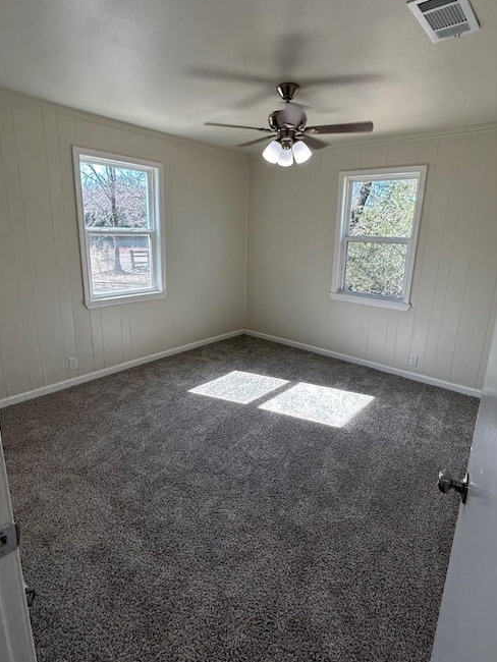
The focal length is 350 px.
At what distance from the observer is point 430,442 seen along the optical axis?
105 inches

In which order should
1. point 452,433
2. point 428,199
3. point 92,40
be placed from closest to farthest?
1. point 92,40
2. point 452,433
3. point 428,199

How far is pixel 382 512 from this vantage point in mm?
2015

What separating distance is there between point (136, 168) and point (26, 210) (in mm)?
1163

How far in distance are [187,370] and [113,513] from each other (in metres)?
2.00

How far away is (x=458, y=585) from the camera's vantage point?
35.1 inches

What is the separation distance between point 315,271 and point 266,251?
0.78 metres

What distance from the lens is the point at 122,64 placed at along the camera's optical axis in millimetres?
2082

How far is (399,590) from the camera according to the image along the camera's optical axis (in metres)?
1.60

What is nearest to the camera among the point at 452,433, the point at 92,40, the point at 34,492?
the point at 92,40

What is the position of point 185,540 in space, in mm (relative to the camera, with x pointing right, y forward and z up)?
(-307, 1832, -1031)

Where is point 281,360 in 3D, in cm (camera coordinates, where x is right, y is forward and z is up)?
(40, 422, -33)

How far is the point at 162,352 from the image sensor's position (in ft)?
13.9

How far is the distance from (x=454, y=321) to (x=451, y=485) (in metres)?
2.95

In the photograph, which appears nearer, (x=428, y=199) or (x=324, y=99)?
(x=324, y=99)

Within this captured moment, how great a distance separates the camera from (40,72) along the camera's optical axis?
225 cm

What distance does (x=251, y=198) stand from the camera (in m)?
4.62

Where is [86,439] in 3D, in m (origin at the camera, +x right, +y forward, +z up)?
(-1.17, 2.66, -0.77)

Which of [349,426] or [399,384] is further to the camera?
[399,384]

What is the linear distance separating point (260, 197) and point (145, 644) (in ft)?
14.1

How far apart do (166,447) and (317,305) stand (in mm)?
2562

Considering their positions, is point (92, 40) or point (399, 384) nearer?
point (92, 40)

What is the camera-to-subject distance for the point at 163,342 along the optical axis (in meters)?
4.23
